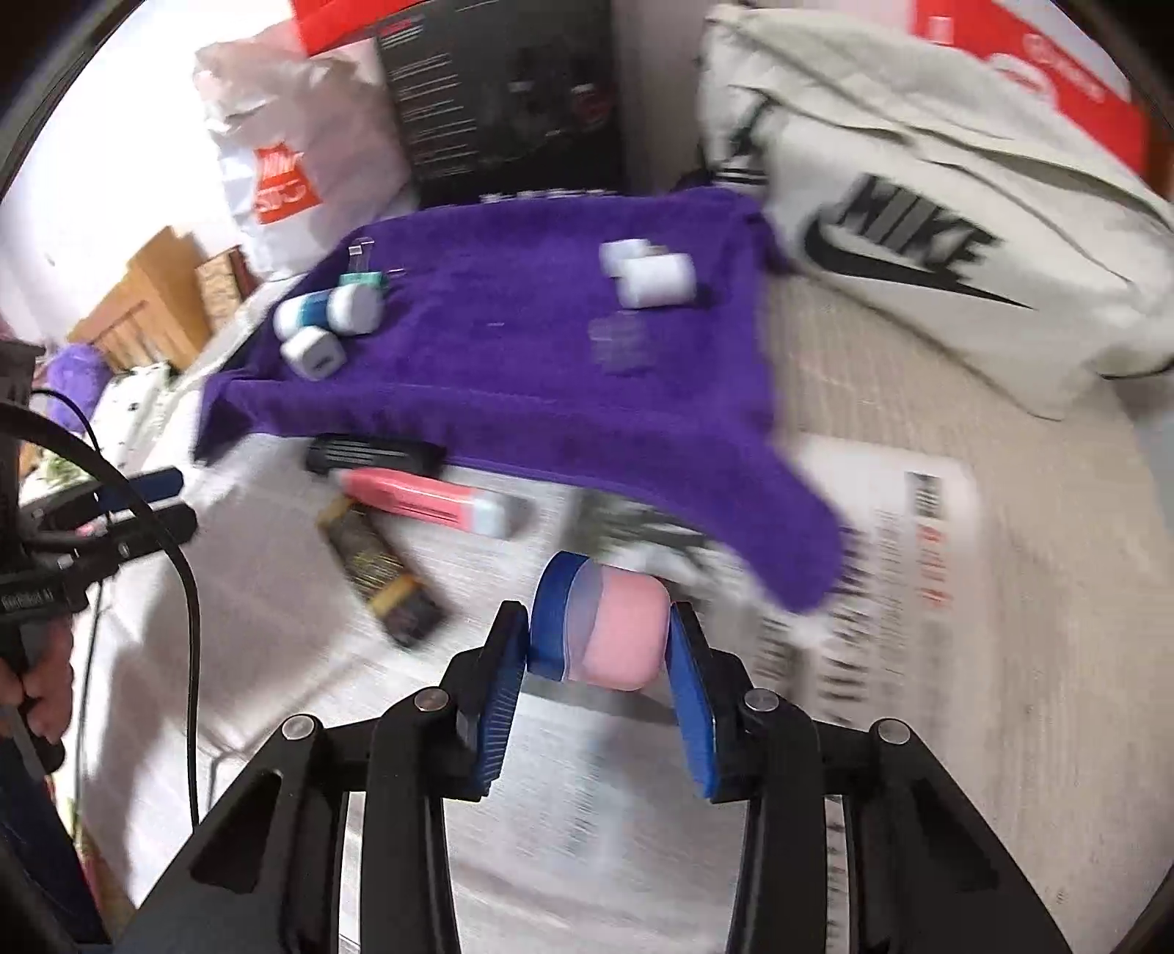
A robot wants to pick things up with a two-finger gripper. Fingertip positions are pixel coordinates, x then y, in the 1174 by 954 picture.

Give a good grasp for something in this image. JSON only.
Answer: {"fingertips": [[575, 365], [653, 341]]}

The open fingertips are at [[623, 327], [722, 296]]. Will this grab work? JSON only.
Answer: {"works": false, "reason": "slips"}

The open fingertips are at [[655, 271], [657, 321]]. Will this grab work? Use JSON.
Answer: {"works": true}

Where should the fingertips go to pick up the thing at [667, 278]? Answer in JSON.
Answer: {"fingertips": [[607, 310], [701, 280]]}

